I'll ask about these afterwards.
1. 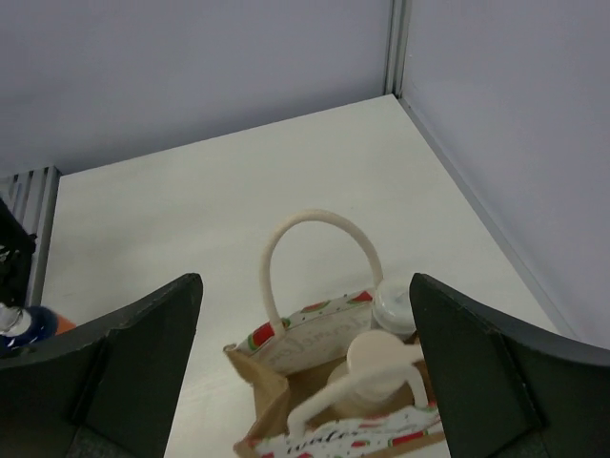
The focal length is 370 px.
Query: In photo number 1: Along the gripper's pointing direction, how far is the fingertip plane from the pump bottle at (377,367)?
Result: 22 mm
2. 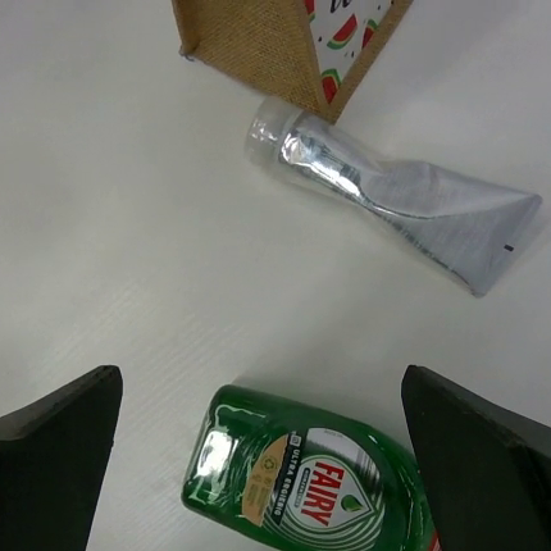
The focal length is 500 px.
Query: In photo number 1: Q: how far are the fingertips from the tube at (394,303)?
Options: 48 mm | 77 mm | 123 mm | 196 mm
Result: 196 mm
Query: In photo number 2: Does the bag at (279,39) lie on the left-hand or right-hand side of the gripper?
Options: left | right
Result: right
